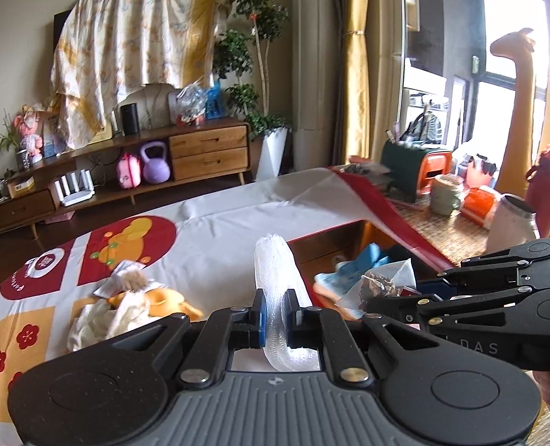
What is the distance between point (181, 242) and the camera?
512mm

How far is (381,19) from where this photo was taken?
1318 mm

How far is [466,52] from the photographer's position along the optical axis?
1824 millimetres

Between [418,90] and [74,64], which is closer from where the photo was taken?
[74,64]

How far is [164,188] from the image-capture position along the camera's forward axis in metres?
1.810

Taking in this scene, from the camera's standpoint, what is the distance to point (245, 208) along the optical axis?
2.026ft

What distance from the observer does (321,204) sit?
0.625m

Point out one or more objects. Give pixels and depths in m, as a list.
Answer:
- table (222, 235): 0.533 m

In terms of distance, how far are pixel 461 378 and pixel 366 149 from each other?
75.92 inches

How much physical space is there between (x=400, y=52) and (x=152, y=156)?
1.768 meters

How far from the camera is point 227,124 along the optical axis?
1.660 meters

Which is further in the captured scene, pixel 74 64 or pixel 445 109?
pixel 445 109

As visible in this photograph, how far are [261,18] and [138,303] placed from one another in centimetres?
186.9

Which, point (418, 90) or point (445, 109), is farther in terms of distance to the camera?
point (445, 109)

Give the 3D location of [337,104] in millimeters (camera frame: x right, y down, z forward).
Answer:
(431, -824, 1741)

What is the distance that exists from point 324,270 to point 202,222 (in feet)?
0.934

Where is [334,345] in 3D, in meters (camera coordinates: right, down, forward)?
(0.017, 0.035, 0.071)

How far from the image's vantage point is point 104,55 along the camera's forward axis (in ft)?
4.103
